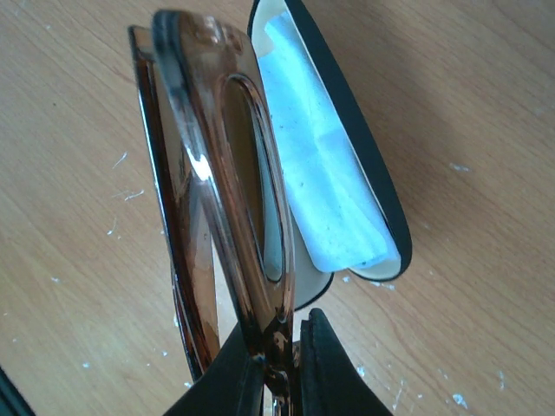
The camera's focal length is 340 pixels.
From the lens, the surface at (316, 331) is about 7.7 cm away.
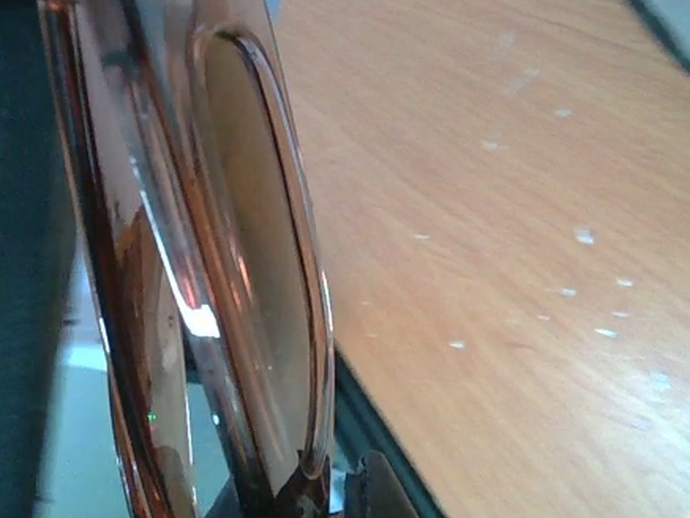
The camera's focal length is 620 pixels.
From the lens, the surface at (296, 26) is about 61.4 cm away.
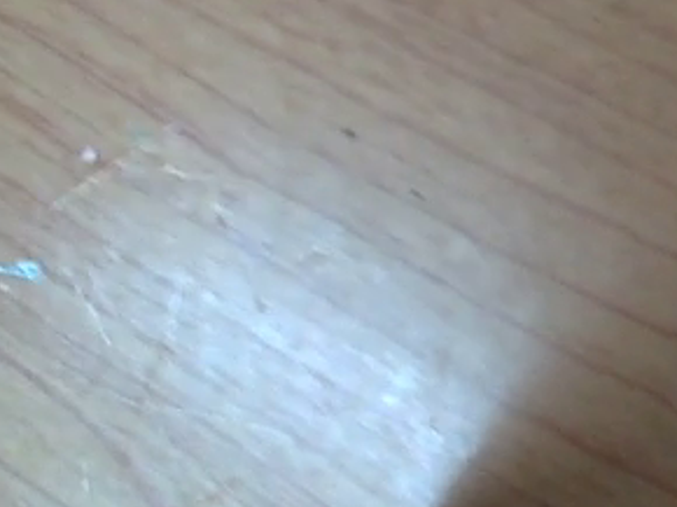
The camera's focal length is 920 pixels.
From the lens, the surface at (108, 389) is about 10.9 cm away.
